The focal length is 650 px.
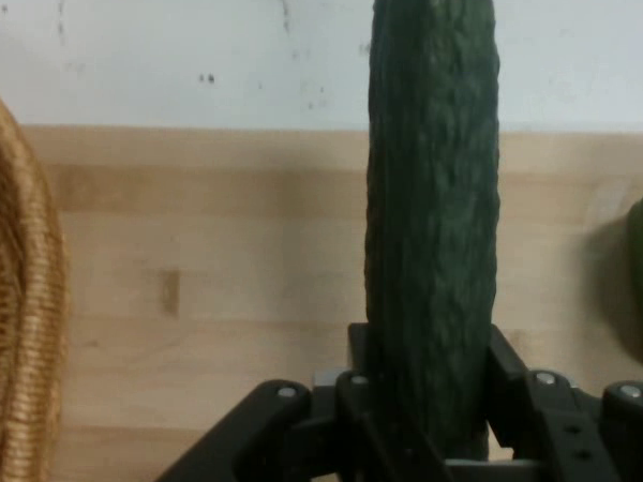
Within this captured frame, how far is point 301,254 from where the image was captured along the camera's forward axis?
11.69 inches

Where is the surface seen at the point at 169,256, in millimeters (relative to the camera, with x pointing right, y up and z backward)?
(-70, -7, -299)

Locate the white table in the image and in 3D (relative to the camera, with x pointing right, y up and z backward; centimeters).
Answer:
(189, 50), at (-6.7, 9.7, -33.2)

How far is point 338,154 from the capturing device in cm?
30.6

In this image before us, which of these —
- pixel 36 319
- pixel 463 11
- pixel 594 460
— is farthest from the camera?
pixel 36 319

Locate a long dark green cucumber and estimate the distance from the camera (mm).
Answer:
(433,200), 147 mm

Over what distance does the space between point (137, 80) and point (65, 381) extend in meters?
0.151

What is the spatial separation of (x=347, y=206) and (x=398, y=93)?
0.498ft

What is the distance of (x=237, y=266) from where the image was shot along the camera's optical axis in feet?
0.973

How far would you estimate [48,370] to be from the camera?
0.219m

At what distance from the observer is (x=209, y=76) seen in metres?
0.328

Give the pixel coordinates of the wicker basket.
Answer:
(18,307)

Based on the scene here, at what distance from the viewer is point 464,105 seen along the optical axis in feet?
0.481

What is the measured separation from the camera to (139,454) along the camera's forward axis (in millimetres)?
280

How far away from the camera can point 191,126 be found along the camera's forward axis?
1.056 ft

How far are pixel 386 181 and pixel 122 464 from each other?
195mm

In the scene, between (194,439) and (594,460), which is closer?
(594,460)

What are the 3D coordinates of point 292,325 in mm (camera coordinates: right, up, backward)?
(-13, -38, -290)

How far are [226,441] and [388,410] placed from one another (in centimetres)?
3.0

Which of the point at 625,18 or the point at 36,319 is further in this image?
the point at 625,18

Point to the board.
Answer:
(210, 265)
